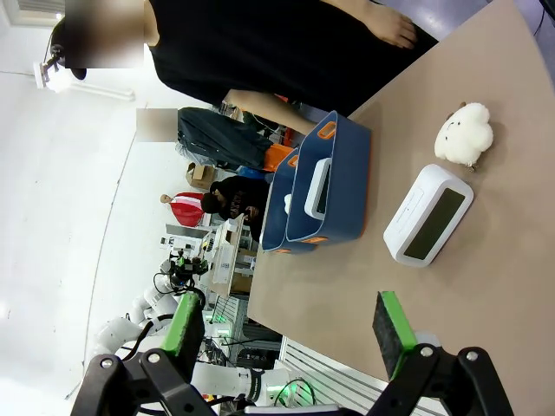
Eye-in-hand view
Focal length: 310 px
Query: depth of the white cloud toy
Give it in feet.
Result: 1.1 ft
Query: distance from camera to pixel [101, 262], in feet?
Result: 13.9 ft
